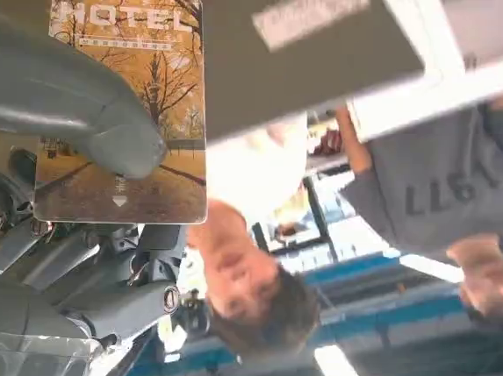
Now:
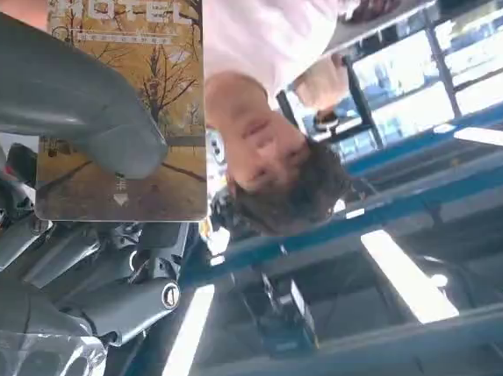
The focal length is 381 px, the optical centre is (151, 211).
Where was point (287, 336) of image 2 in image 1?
out of view
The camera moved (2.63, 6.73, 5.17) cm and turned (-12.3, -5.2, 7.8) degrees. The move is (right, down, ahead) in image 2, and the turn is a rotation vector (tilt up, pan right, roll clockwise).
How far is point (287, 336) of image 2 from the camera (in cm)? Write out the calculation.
In image 1: out of view, so can't triangulate
Estimated depth: about 199.0 cm
